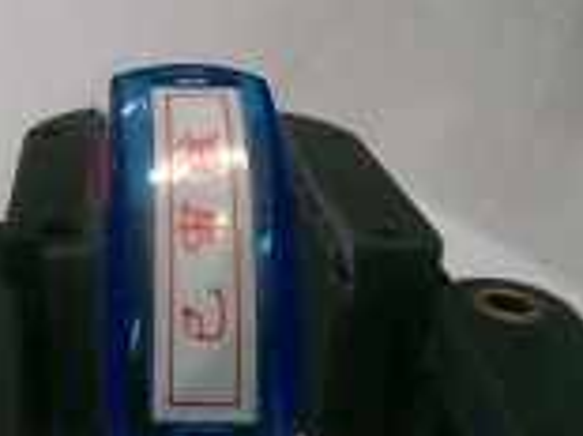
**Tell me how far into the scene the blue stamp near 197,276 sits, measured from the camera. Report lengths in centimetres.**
8.6 centimetres from the camera.

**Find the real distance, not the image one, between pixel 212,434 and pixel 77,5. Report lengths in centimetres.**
They're about 27.3 centimetres apart.

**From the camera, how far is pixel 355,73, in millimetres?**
The camera is 337 millimetres from pixel 355,73.

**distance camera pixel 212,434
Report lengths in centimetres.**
About 8.9 centimetres from the camera.

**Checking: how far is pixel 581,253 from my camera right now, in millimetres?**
Depth: 307 millimetres.

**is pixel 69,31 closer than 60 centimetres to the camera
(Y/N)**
Y

